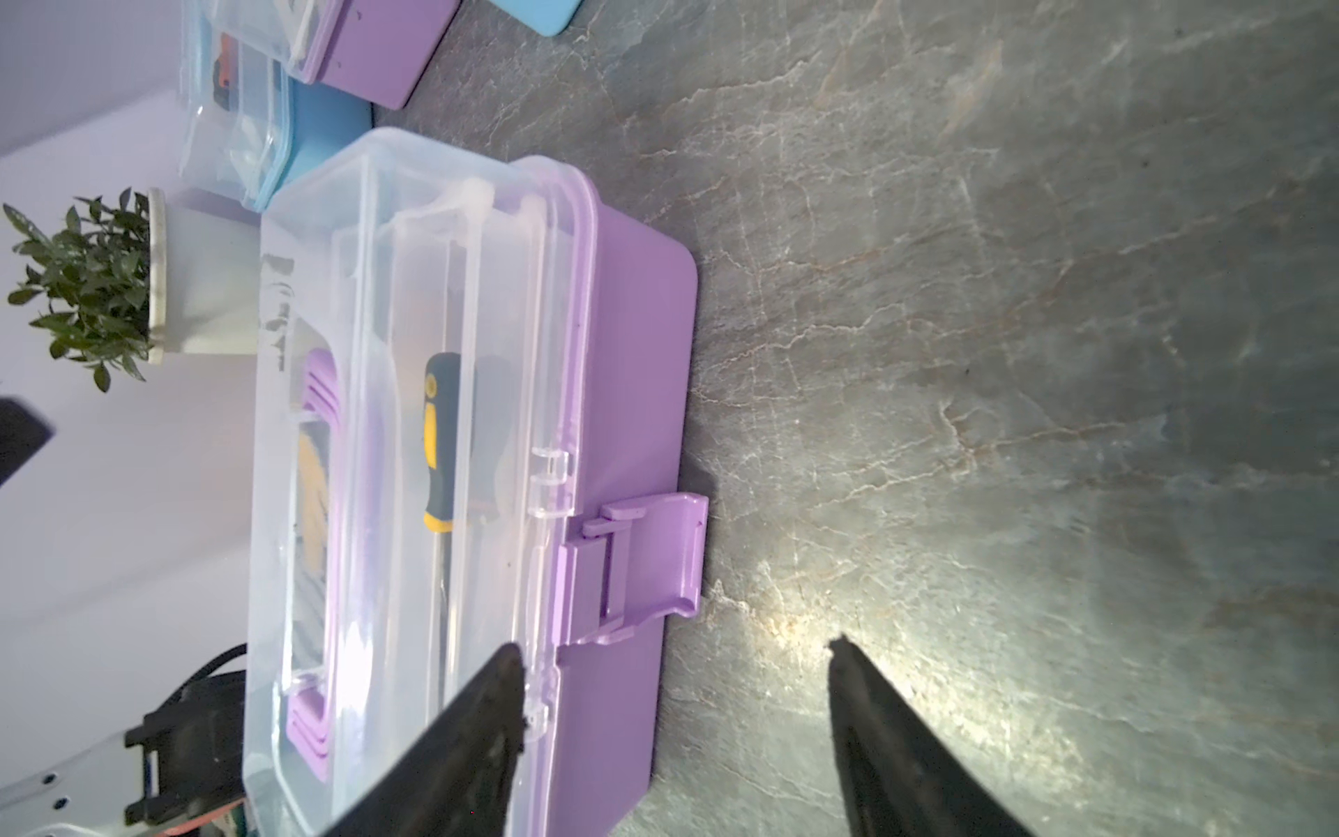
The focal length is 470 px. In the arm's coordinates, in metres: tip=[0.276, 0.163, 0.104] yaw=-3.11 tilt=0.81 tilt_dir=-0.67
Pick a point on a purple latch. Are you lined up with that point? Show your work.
Purple latch: pixel (646, 566)
Going straight down, the gripper lands at: (837, 567)
Offset right in the image: about -0.062 m
Offset up in the image: about -0.004 m
Image right, in the arm's axes = (cos(yaw), sin(yaw)) = (cos(-3.11), sin(-3.11)) = (-1.000, -0.032)
Image up, in the arm's axes = (-sin(yaw), cos(yaw)) = (0.032, -1.000)
Move = offset right * image right + offset up * image up = -0.062 * (-1.000, -0.032) + (-0.004) * (0.032, -1.000) = (0.062, 0.006) m
Goal = tip + move = (0.276, 0.163) + (0.062, 0.006) = (0.338, 0.169) m
Length of the move = sqrt(0.062^2 + 0.006^2) = 0.062 m
Lined up (within 0.02 m)? 0.062 >= 0.02, so no
